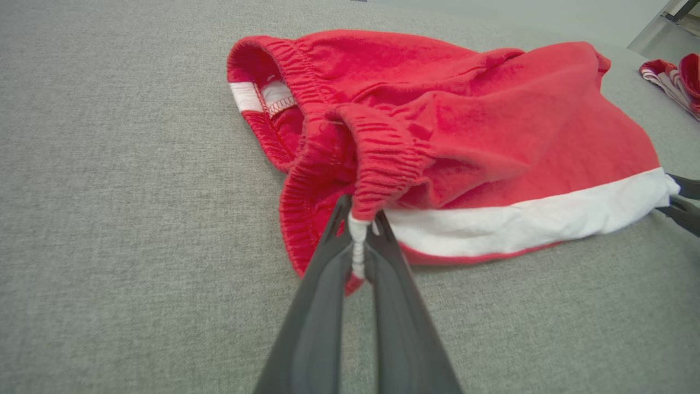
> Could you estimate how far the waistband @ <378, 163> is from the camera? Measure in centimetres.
Roughly 8.5 centimetres
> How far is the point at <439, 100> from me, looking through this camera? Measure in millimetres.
Roughly 128 millimetres
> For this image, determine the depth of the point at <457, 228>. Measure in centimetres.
Roughly 12.7 centimetres
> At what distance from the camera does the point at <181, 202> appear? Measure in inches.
Roughly 5.1 inches
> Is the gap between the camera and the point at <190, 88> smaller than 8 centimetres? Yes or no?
No
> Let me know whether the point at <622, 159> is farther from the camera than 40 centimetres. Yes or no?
No
